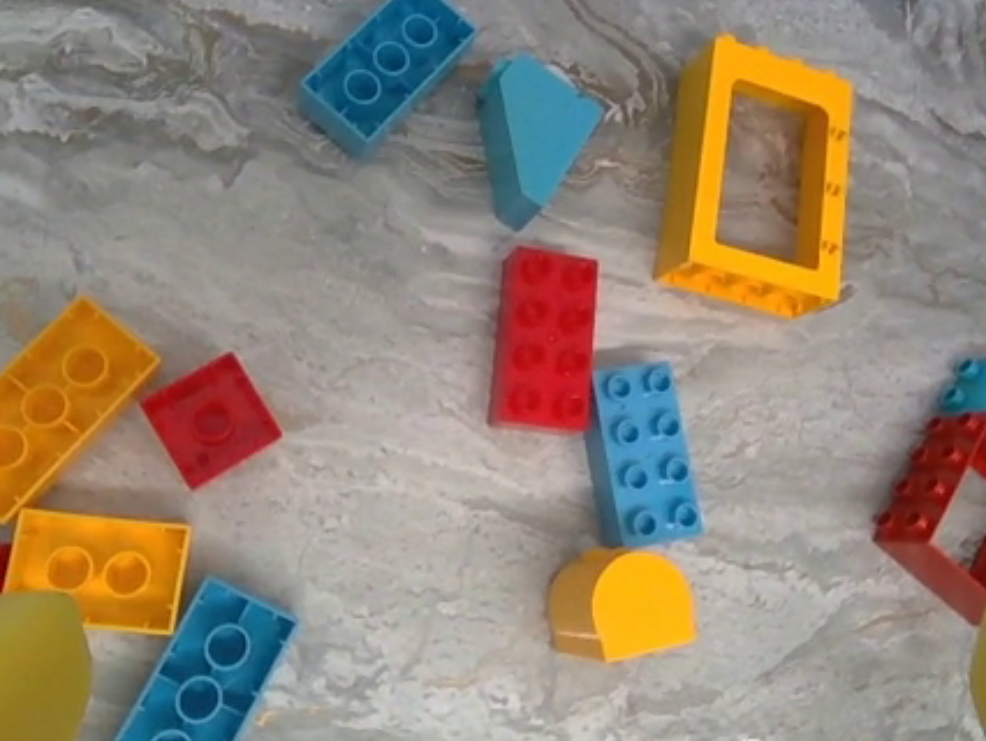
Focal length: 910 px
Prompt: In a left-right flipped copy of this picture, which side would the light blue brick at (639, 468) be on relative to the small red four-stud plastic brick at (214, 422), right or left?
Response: Left.

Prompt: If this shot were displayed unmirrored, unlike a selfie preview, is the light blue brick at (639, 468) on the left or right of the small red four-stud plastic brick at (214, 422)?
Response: Right.

